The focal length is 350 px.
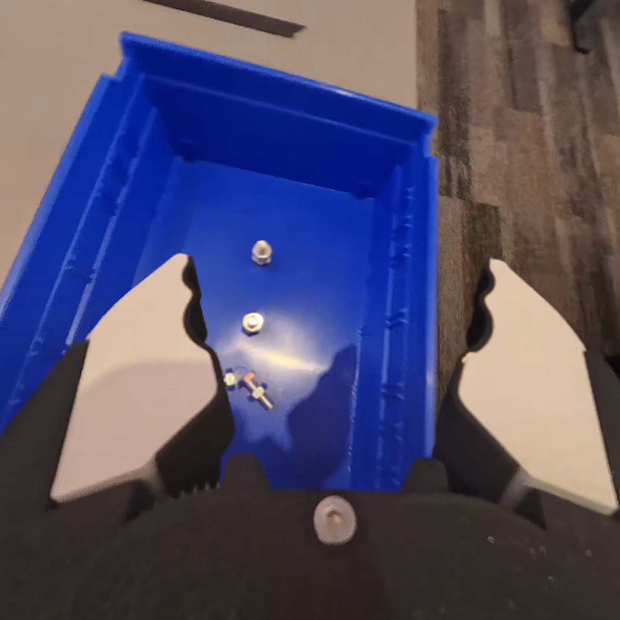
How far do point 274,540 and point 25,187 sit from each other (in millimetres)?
343

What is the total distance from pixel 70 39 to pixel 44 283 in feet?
0.92

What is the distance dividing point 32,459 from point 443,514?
6.7 centimetres

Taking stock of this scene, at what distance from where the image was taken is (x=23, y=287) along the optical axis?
180mm

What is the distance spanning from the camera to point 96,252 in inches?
8.96

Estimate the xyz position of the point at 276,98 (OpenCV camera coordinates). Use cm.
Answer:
(-2.2, -15.0, 23.7)

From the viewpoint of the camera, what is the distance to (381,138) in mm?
254

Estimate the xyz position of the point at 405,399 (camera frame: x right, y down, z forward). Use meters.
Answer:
(0.058, 0.052, 0.211)

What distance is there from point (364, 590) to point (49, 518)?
0.05 metres

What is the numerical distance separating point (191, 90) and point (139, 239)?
11.5cm

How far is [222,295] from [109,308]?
0.248ft

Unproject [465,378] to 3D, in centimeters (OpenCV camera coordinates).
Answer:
(3.4, 1.4, 7.5)

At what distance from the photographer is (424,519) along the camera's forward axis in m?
0.05

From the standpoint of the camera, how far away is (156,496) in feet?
0.22

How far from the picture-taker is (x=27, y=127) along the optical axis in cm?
29.5

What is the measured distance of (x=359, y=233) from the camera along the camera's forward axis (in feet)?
1.03

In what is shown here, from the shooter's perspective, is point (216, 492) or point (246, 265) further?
point (246, 265)

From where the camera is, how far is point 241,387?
27.3cm

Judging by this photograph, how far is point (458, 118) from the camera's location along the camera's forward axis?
132.3 centimetres
